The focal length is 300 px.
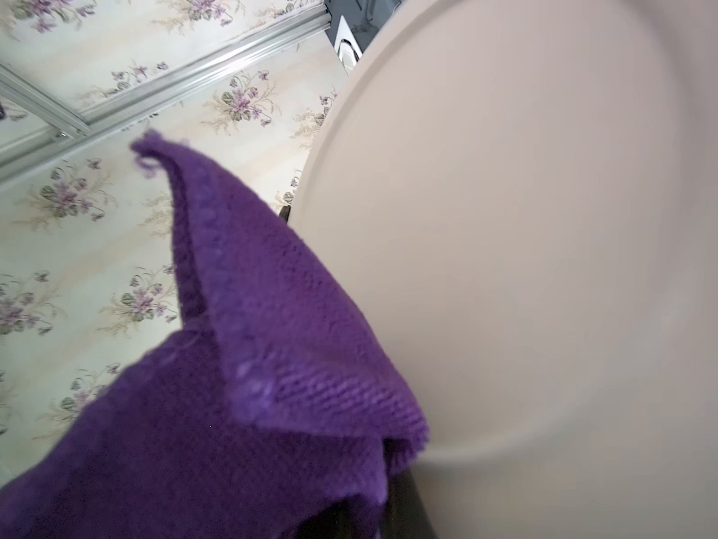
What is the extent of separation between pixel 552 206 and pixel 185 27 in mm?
725

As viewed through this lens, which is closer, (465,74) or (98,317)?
(465,74)

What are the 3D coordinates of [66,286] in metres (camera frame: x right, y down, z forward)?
(-0.581, 0.032, 0.622)

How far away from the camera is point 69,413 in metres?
0.62

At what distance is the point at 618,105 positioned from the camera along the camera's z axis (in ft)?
0.21

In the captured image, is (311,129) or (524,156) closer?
(524,156)

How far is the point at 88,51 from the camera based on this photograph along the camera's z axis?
502 mm

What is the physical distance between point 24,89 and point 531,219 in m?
0.72

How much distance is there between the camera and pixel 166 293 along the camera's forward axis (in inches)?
26.05

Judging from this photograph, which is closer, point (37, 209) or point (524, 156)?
point (524, 156)

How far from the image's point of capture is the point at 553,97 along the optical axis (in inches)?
2.90

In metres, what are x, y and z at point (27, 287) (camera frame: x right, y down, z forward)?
(-0.641, 0.032, 0.608)

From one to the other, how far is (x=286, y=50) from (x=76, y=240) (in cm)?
58.7

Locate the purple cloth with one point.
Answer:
(269, 326)

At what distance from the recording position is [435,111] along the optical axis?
0.10 metres

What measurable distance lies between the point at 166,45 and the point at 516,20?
28.16 inches

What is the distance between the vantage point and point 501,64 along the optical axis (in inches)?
3.20

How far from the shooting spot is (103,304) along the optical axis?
2.087 feet
